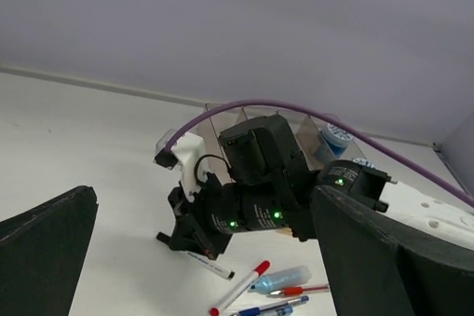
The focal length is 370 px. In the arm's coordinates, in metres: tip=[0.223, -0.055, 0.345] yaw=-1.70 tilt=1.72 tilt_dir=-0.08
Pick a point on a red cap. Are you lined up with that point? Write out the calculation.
Red cap: at (264, 265)
Spot straight below the gripper: below the image
Error right in the image ≈ 0.180 m
Error up in the image ≈ 0.190 m
Image right, in the arm's axes = (cos(yaw), sin(yaw)) = (cos(-1.70), sin(-1.70)) = (-0.129, -0.992)
Image up, in the arm's axes = (-sin(yaw), cos(yaw)) = (0.992, -0.129)
Move = error right × image right + error up × image up = 0.180 × (-0.129, -0.992) + 0.190 × (0.992, -0.129) = (0.165, -0.203) m
Target = tip + move = (0.223, -0.055) + (0.165, -0.203) = (0.388, -0.258) m
Length of the move = √(0.165² + (-0.203)²) = 0.262 m
Lined up (within 0.02 m)? 0.262 ≥ 0.02, so no
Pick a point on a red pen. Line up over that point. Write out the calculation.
Red pen: at (293, 290)
Spot straight below the gripper: below the image
Error right in the image ≈ 0.220 m
Error up in the image ≈ 0.155 m
Image right, in the arm's axes = (cos(yaw), sin(yaw)) = (cos(-1.70), sin(-1.70)) = (-0.129, -0.992)
Image up, in the arm's axes = (-sin(yaw), cos(yaw)) = (0.992, -0.129)
Move = error right × image right + error up × image up = 0.220 × (-0.129, -0.992) + 0.155 × (0.992, -0.129) = (0.125, -0.238) m
Target = tip + move = (0.223, -0.055) + (0.125, -0.238) = (0.348, -0.293) m
Length of the move = √(0.125² + (-0.238)²) = 0.269 m
Lined up before moving (within 0.02 m)? 0.269 ≥ 0.02, so no
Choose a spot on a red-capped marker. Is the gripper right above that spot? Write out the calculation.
Red-capped marker: at (244, 285)
Spot straight below the gripper: below the image
Error right in the image ≈ 0.147 m
Error up in the image ≈ 0.153 m
Image right, in the arm's axes = (cos(yaw), sin(yaw)) = (cos(-1.70), sin(-1.70)) = (-0.129, -0.992)
Image up, in the arm's axes = (-sin(yaw), cos(yaw)) = (0.992, -0.129)
Move = error right × image right + error up × image up = 0.147 × (-0.129, -0.992) + 0.153 × (0.992, -0.129) = (0.133, -0.166) m
Target = tip + move = (0.223, -0.055) + (0.133, -0.166) = (0.356, -0.221) m
Length of the move = √(0.133² + (-0.166)²) = 0.213 m
Lined up (within 0.02 m)? 0.213 ≥ 0.02, so no
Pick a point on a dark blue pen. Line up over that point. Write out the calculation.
Dark blue pen: at (244, 315)
Spot straight below the gripper: below the image
Error right in the image ≈ 0.144 m
Error up in the image ≈ 0.109 m
Image right, in the arm's axes = (cos(yaw), sin(yaw)) = (cos(-1.70), sin(-1.70)) = (-0.129, -0.992)
Image up, in the arm's axes = (-sin(yaw), cos(yaw)) = (0.992, -0.129)
Move = error right × image right + error up × image up = 0.144 × (-0.129, -0.992) + 0.109 × (0.992, -0.129) = (0.090, -0.157) m
Target = tip + move = (0.223, -0.055) + (0.090, -0.157) = (0.313, -0.212) m
Length of the move = √(0.090² + (-0.157)²) = 0.181 m
Lined up before moving (within 0.02 m)? 0.181 ≥ 0.02, so no
